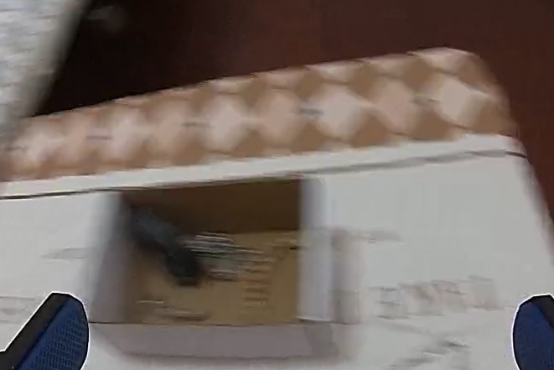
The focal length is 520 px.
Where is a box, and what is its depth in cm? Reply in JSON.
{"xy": [277, 309], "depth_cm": 40.3}
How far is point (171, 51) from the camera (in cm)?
139.5
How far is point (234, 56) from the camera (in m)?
1.337
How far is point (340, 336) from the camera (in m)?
0.382
